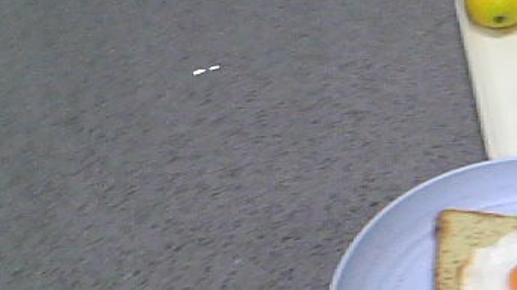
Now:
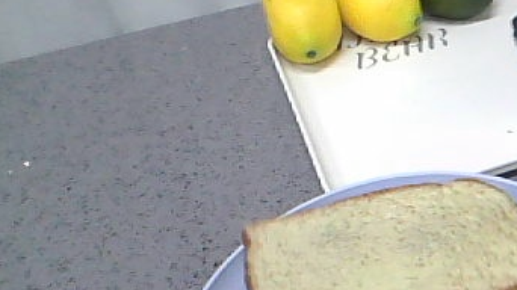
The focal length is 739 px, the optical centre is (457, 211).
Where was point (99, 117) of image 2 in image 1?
[286, 38]
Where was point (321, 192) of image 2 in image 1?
[484, 157]
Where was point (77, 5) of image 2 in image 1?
out of view
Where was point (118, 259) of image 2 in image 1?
[285, 176]
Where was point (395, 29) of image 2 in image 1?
out of view
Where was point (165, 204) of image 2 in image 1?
[335, 135]
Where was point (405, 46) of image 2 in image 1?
out of view
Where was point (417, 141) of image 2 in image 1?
out of view
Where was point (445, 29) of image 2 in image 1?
out of view
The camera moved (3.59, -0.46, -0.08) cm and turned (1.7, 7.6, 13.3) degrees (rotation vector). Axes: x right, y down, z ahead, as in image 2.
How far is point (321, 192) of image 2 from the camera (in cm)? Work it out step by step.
Same point in image 1: (484, 157)
Lens distortion: small
With the camera's turn undone = (484, 157) rotated by (-1.7, -7.6, -13.3) degrees = (376, 185)
Disparity in x = 376 - 321 = 55 px
Pixels from centre = 376 - 457 = -81 px
Depth = (focal length · move right - pixels from centre · move ahead) / disparity = (739 · 3.59 - (-81) · (-0.08)) / 55 = (2653.01 - 6.48) / 55 = 2646.53 / 55 = 48.1 cm
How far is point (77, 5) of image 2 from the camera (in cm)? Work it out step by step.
Same point in image 1: out of view, so can't triangulate
Depth by eye ≈ 65.6 cm
